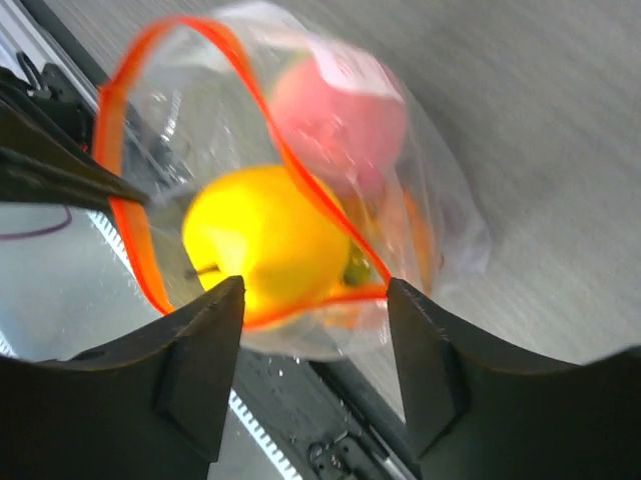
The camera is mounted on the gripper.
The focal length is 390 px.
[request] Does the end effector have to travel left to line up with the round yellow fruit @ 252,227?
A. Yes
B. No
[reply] A
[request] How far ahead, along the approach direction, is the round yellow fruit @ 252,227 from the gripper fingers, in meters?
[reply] 0.025 meters
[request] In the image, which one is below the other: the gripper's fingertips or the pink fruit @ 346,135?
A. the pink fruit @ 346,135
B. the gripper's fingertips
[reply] B
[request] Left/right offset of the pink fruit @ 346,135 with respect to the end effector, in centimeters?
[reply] right by 1.4 centimeters
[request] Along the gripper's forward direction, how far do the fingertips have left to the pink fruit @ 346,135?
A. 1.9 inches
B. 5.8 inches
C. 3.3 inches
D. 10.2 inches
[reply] C
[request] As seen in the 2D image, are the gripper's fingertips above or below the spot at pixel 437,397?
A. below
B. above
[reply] B
